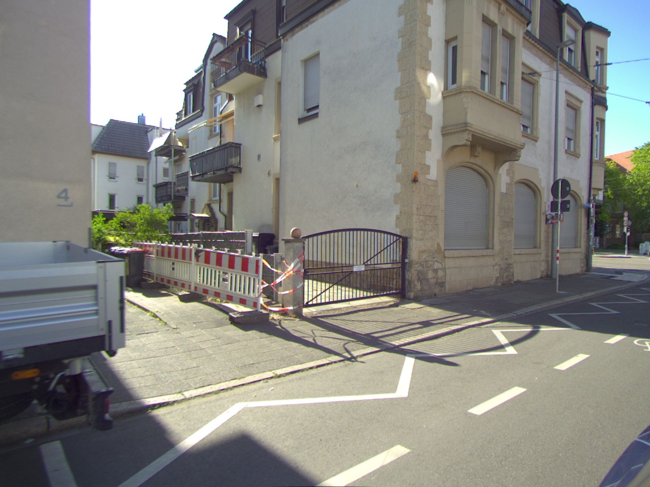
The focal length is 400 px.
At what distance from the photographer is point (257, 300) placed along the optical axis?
727 cm

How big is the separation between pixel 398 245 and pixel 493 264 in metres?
3.88

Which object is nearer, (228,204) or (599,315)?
(599,315)

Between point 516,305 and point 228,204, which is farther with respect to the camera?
point 228,204

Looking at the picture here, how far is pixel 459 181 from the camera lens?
1139cm

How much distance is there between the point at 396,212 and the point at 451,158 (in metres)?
2.15

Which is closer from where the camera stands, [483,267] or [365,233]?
[365,233]

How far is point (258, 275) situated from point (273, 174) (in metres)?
7.48

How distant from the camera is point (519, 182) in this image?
1329 cm

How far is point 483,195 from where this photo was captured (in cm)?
1228

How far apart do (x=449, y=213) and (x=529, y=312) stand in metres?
3.49

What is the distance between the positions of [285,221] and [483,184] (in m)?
6.50

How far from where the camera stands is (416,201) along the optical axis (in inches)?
389

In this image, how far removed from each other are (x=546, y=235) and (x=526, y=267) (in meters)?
2.06

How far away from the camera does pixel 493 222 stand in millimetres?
12424

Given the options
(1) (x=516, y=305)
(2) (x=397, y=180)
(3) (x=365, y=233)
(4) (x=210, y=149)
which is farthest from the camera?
(4) (x=210, y=149)

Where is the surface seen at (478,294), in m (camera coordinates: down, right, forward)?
(1.26, 3.97, 10.48)

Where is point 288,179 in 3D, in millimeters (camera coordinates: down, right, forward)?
(-2141, -1269, 13870)

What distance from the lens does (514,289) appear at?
11.4 meters

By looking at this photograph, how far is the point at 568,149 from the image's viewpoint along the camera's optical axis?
16654 mm

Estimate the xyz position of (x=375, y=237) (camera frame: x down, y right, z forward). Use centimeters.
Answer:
(-16, 135, 1081)

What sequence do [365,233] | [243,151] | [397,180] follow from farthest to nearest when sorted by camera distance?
1. [243,151]
2. [365,233]
3. [397,180]

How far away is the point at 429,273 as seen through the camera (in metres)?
10.2
